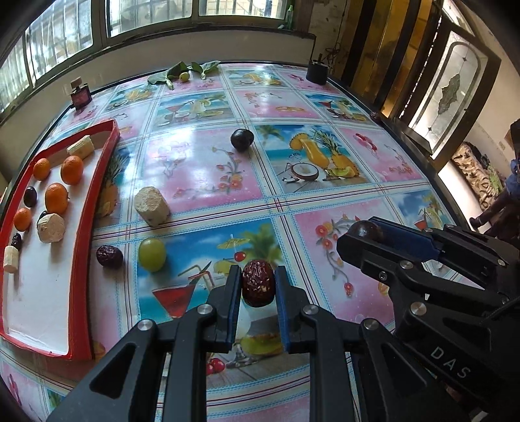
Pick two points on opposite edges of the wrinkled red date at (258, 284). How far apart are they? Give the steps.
Physical span ~ 2.8 cm
Endpoints: (258, 259), (258, 307)
Span in the image = 307 - 259 = 48 px
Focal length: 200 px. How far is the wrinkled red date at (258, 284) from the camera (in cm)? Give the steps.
Depth = focal length * physical span / span in the image = 200 * 2.8 / 48 = 11.7 cm
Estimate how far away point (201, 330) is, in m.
0.068
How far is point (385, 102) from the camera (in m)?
1.098
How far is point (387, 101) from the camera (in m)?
1.088
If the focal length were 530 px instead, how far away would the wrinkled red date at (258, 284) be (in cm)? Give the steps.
Depth = focal length * physical span / span in the image = 530 * 2.8 / 48 = 30.9 cm
